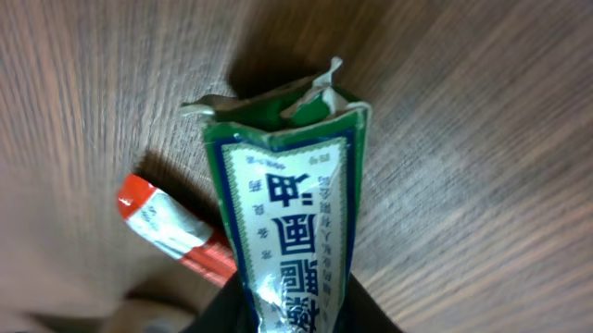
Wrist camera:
> Which is safer from a crop that removes the bottom part of the photo, the red-and-white packet at pixel [157, 217] or the green-white packet at pixel [284, 137]?
The green-white packet.
> Split the photo with one vertical cut so the red-and-white packet at pixel [157, 217] and the green-white packet at pixel [284, 137] land in different parts: is the green-white packet at pixel [284, 137] in the left or right part?
Right.
> Does nudging the red-and-white packet at pixel [157, 217] on its left side, as the camera sees it, move it farther or closer, relative to the green-white packet at pixel [284, 137]?
Closer.
> With only the camera's flash lighting them and equally reflective surfaces, which should I tell someone will look dimmer, the red-and-white packet at pixel [157, 217] or the green-white packet at pixel [284, 137]?
The red-and-white packet.
> Calling sorted(objects, key=lambda o: o.y) on pixel coordinates with y pointing down, which is first, the red-and-white packet at pixel [157, 217] or the green-white packet at pixel [284, 137]?
The green-white packet.
